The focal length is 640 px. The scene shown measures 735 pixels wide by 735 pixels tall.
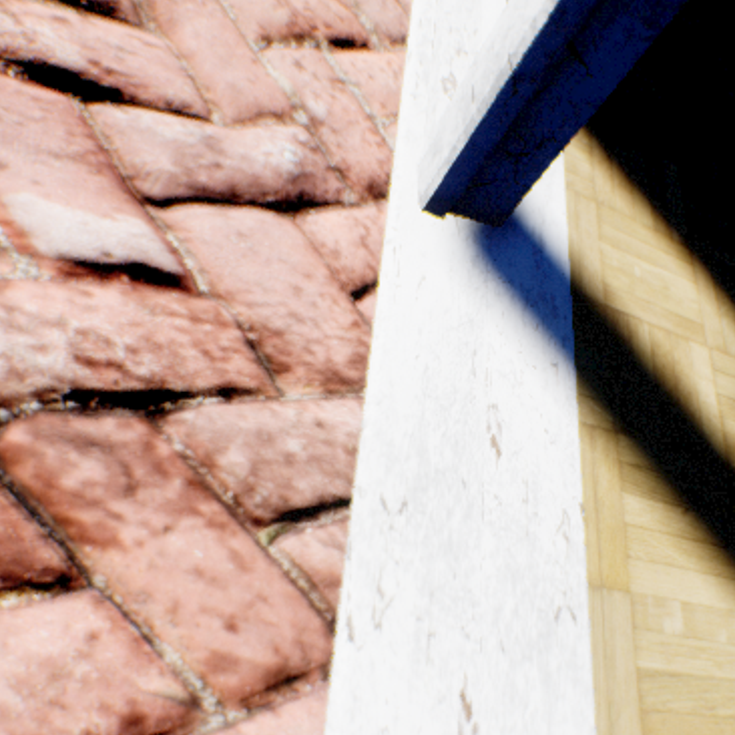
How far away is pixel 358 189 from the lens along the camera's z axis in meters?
1.15

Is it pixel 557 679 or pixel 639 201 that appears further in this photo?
pixel 639 201

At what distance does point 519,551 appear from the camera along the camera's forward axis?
0.79 m

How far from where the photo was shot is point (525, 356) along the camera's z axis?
96 centimetres

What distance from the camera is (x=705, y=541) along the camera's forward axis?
3.04 ft

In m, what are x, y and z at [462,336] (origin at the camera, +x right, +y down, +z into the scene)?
(0.14, -0.04, 0.93)

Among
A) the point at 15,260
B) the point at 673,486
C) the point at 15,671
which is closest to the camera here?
the point at 15,671

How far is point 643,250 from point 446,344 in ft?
1.84

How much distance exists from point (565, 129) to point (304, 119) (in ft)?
1.57

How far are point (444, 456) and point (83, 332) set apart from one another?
1.55ft

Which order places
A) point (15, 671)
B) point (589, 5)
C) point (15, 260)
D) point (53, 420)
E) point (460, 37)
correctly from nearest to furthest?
1. point (15, 671)
2. point (589, 5)
3. point (53, 420)
4. point (15, 260)
5. point (460, 37)

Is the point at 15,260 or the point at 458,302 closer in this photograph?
the point at 15,260

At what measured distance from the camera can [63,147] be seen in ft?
3.17

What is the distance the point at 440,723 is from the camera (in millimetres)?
659

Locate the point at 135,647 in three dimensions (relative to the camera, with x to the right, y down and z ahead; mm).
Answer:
(-244, 304, 711)

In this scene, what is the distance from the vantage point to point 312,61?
1.25 metres

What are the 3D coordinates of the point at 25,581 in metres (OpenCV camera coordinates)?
(-0.35, 0.22, 0.71)

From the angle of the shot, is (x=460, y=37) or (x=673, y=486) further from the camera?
(x=460, y=37)

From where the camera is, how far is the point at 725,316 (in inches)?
48.3

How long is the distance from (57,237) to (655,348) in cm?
93

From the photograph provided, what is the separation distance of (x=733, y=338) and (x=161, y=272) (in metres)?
1.04

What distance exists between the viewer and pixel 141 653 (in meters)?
0.71

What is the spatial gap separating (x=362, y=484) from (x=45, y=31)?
31.9 inches
